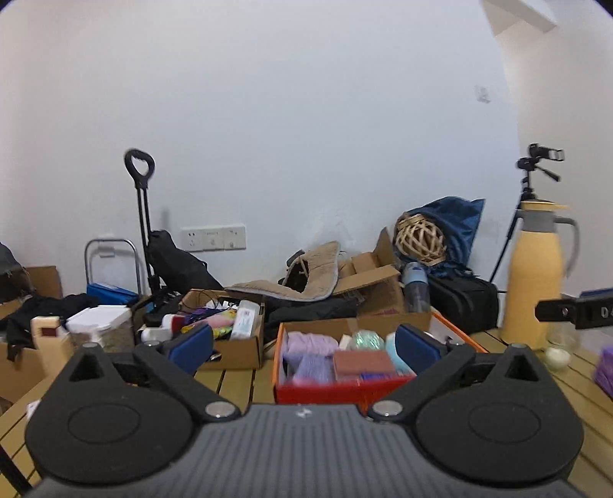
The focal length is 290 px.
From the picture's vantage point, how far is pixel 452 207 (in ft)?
3.196

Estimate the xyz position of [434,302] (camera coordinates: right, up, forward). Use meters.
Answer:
(0.356, -0.129, 0.729)

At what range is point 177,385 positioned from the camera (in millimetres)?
68

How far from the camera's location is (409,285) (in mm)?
761

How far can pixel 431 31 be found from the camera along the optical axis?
1.017 metres

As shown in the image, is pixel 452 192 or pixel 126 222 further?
pixel 452 192

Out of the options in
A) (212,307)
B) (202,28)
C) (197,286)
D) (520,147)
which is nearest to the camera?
(212,307)

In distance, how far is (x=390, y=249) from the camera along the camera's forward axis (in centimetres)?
79.9

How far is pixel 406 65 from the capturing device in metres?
1.043

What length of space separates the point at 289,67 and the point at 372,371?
1.147m

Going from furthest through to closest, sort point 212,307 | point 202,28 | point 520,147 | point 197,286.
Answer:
point 520,147 → point 202,28 → point 197,286 → point 212,307

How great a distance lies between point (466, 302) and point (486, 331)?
9.7 cm

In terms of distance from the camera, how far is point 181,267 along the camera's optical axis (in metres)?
0.855

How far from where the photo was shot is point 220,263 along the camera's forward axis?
43.25 inches

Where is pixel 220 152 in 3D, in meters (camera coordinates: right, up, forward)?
(-0.333, 0.407, 1.038)

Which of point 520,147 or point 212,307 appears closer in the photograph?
point 212,307

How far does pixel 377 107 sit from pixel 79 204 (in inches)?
54.70

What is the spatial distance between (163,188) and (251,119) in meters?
0.446

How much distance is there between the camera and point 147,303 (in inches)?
28.97

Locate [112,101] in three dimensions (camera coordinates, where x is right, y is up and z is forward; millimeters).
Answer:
(-875, 703, 939)

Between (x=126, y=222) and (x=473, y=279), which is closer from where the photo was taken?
(x=473, y=279)

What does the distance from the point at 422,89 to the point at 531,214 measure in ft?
2.986

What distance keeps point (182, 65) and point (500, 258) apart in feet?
5.208
